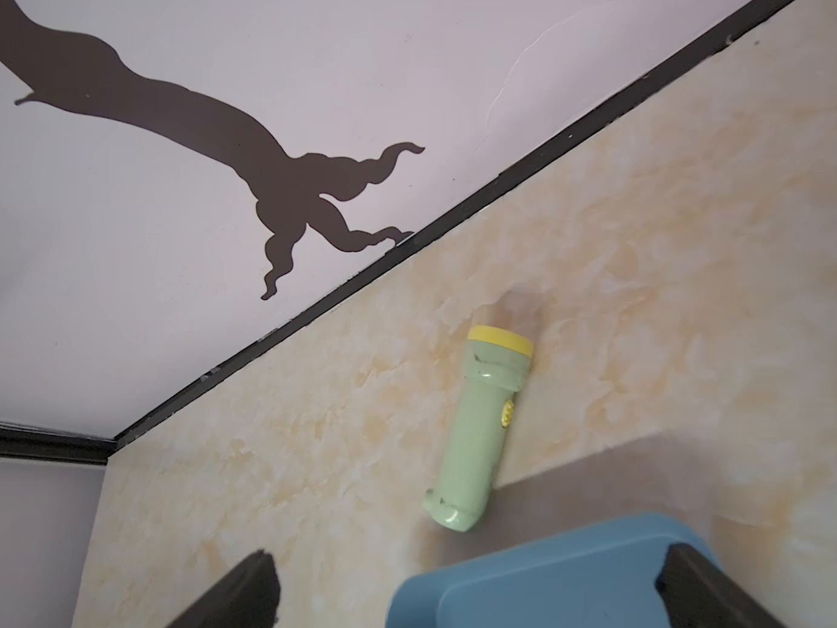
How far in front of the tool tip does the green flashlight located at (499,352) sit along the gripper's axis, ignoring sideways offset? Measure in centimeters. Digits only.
16.9
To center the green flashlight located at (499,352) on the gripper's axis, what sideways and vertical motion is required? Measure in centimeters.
right: 1.6 and down: 3.4
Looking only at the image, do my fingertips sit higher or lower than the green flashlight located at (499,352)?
lower
